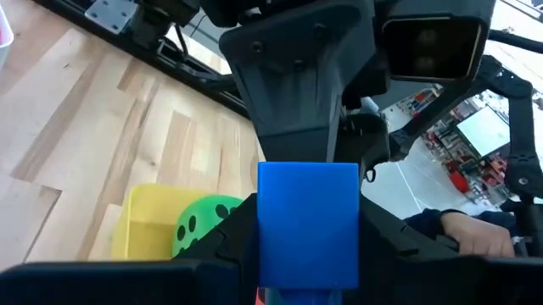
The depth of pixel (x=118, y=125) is 36.9 centimetres.
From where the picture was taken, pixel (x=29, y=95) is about 31.3 centimetres away.
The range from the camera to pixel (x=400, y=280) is 5.9 centimetres.
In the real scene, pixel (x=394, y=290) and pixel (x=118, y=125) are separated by 39.4 centimetres, point to point.
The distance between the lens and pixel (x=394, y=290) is 6.2 centimetres.
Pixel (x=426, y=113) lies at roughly 68.8 centimetres from the camera.
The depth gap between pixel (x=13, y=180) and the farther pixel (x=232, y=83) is 28.1 centimetres.
